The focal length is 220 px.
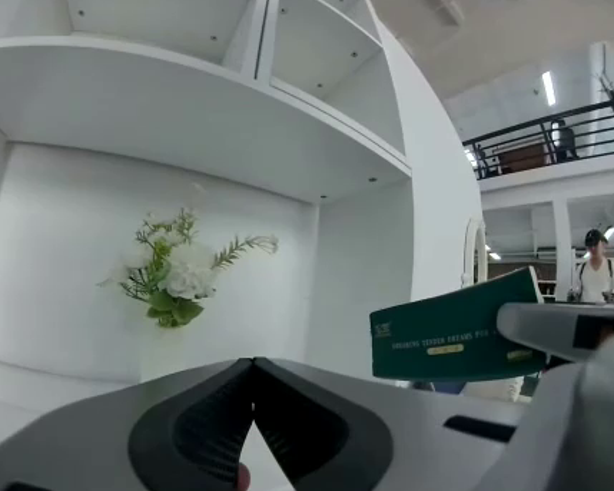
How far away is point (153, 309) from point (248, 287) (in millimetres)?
228

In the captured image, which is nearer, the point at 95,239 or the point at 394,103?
the point at 95,239

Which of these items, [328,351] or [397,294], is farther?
[328,351]

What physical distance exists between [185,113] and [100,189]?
21.9cm

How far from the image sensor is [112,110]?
17.7cm

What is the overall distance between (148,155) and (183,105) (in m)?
0.164

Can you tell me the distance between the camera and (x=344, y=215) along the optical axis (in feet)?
1.567

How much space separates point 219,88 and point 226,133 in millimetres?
84

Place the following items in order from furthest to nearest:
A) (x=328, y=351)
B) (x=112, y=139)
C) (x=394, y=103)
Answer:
(x=328, y=351) → (x=394, y=103) → (x=112, y=139)

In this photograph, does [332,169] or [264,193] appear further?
[264,193]

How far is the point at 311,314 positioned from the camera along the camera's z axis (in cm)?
51.0

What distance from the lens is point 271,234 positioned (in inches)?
18.24

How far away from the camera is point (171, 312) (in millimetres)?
215

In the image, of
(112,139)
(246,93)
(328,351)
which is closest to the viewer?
(246,93)

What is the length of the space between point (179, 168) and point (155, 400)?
0.406m

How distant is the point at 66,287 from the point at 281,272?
421 millimetres

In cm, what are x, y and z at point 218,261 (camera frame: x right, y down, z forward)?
(-10.4, 1.8, 24.0)

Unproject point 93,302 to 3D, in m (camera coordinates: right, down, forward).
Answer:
(-0.347, 0.095, 0.240)

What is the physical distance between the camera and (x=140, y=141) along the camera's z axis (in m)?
0.251

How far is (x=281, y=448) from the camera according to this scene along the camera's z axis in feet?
0.254

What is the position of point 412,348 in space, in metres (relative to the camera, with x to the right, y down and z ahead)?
(0.102, 0.093, 0.190)

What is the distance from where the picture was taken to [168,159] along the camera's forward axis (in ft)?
1.040

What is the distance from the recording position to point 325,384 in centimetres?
7.8
